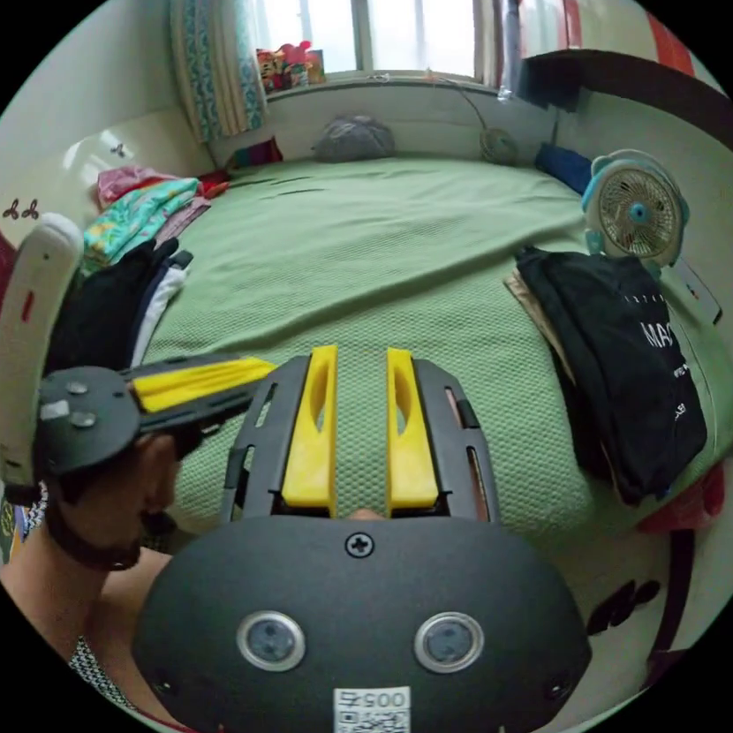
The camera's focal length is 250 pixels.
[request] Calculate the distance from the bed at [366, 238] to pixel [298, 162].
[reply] 43.7 in.
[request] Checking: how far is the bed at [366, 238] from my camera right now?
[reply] 17.1 in.
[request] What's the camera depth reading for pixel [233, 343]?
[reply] 12.3 in.
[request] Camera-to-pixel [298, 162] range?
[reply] 40.8 in.
